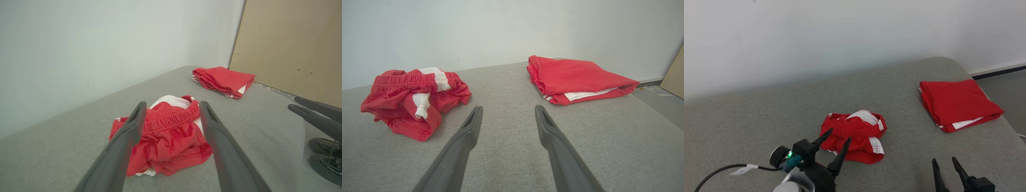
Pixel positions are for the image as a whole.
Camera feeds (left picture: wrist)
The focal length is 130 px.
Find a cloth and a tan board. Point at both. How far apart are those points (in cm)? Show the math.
Cloth: pixel (171, 115), depth ≈ 20.0 cm
Tan board: pixel (288, 45), depth ≈ 95.0 cm
Difference in the image plane ≈ 99.6 cm
Depth difference = 95.0 - 20.0 = 75.0 cm
Total distance = sqrt(difference in the image plane^2 + depth difference^2) = sqrt(99.6^2 + 75.0^2) = 124.7 cm
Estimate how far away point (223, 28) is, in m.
1.02
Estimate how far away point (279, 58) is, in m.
1.02
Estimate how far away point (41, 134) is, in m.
0.27
